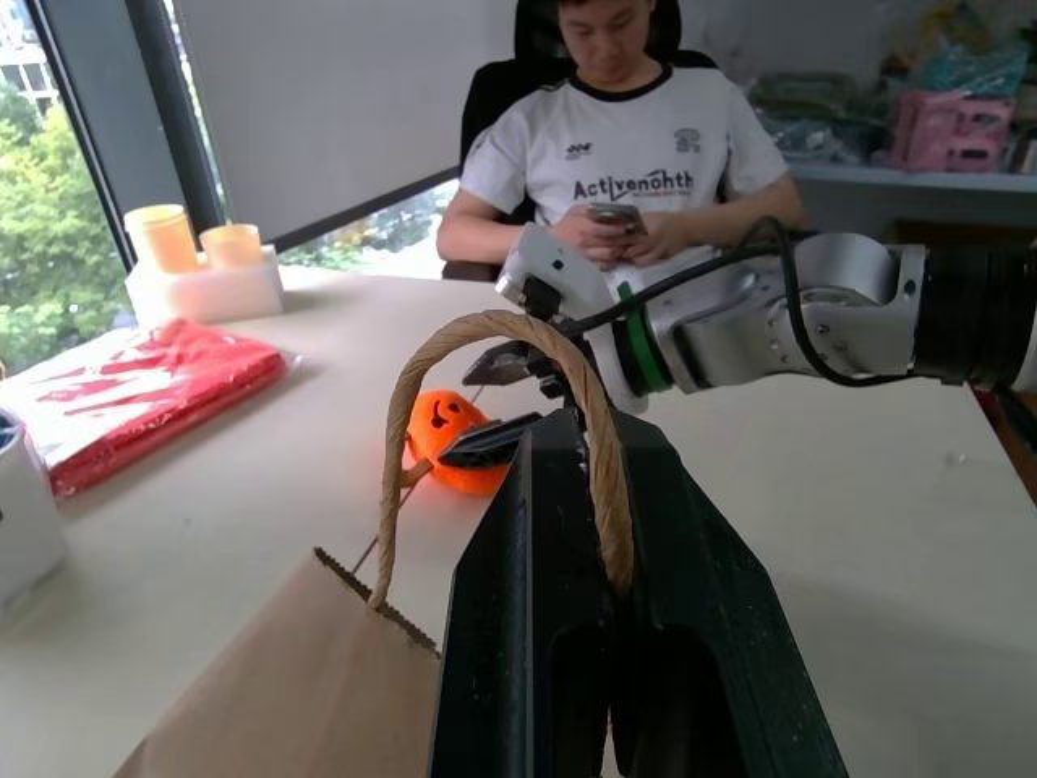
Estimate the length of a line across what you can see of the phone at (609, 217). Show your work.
Physical size ≈ 8.0 cm
Edge pixels: (589, 216), (643, 220)
Size in the image = sqrt((643 - 589)^2 + (220 - 216)^2) = 54 px
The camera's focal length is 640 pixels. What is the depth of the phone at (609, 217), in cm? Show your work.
Distance from the camera = focal length * physical size / size in the image = 640 * 8.0 / 54 = 94.8 cm
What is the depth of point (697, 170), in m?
1.059
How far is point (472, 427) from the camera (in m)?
0.409
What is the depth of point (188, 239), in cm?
66.0
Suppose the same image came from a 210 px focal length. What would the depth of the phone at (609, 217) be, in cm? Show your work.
Distance from the camera = focal length * physical size / size in the image = 210 * 8.0 / 54 = 31.1 cm
